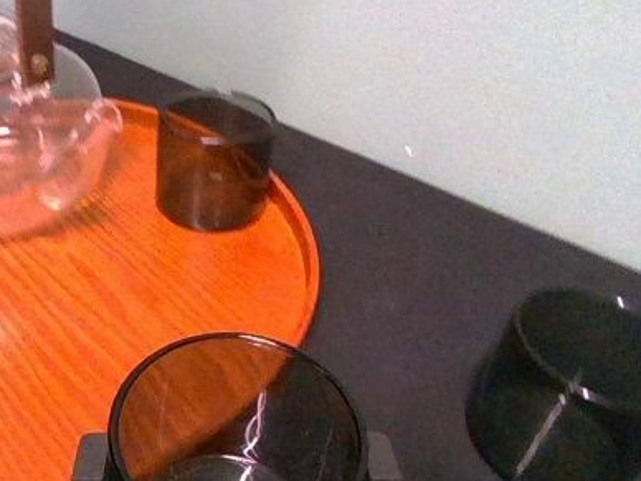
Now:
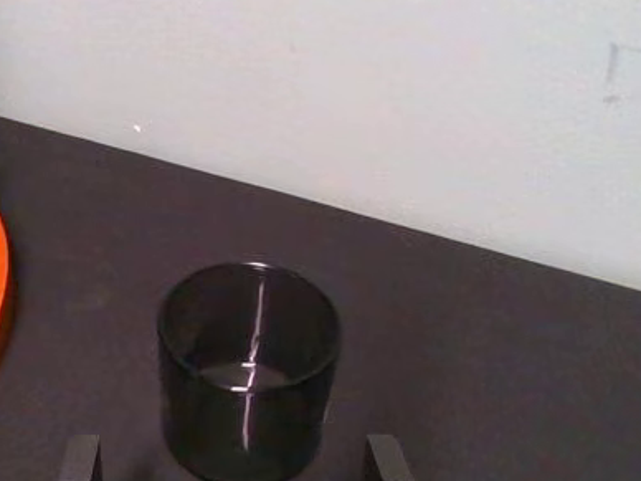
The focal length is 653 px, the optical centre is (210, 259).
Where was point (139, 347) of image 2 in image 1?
[436, 353]
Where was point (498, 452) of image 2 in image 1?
out of view
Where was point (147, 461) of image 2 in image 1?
[459, 459]
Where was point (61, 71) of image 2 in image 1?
[348, 86]
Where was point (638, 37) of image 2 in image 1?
out of view
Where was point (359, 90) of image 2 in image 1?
out of view
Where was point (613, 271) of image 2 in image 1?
out of view
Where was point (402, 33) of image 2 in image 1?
out of view
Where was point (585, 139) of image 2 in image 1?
out of view
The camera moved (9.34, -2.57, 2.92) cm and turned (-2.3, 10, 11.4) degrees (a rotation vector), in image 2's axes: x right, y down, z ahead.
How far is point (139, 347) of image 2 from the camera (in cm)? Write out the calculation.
Same point in image 1: (436, 353)
Lens distortion: small
Corrected for the turn = (436, 353) rotated by (2.3, -10, -11.4) degrees = (325, 290)
Shift in x = 325 - 139 = 186 px
Pixels from centre = 325 - 210 = 115 px
Depth = (focal length * move right - pixels from centre * move ahead) / shift = (653 * 9.34 - 115 * 2.92) / 186 = (6099.02 - 335.8) / 186 = 5763.22 / 186 = 31.0 cm
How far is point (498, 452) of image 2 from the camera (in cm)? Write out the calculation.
Same point in image 1: out of view, so can't triangulate
Estimated depth ~ 26.7 cm
